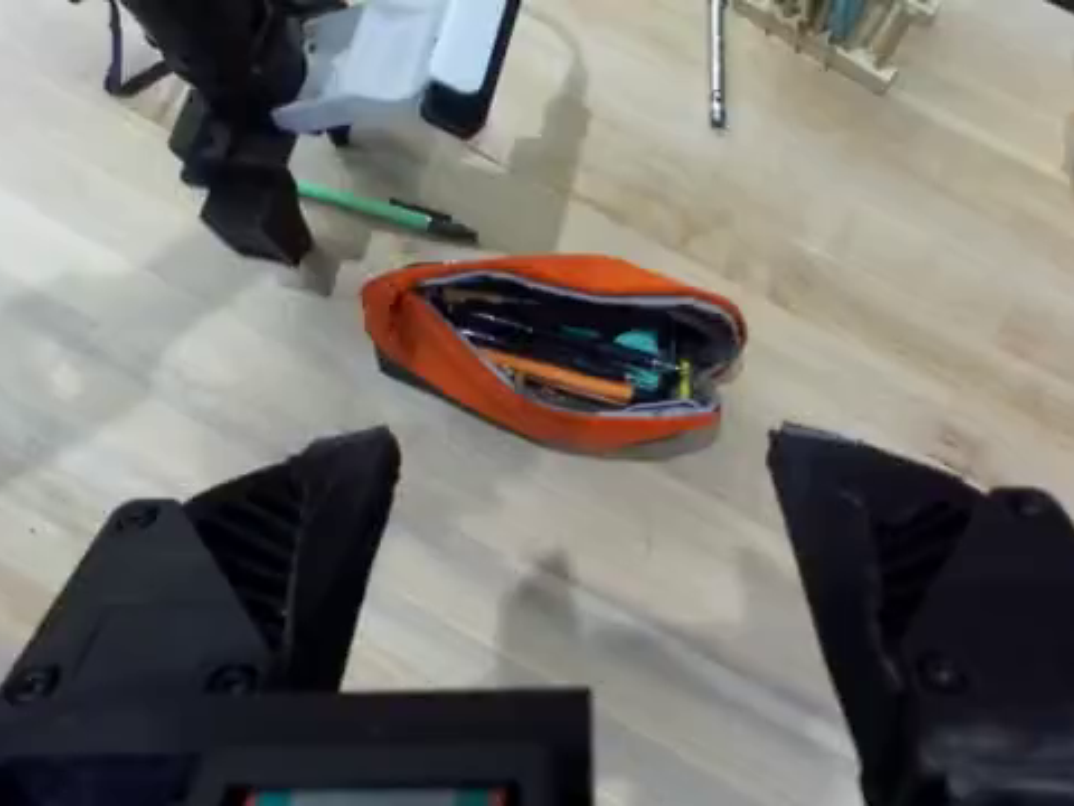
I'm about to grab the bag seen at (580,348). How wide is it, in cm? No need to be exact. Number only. 11
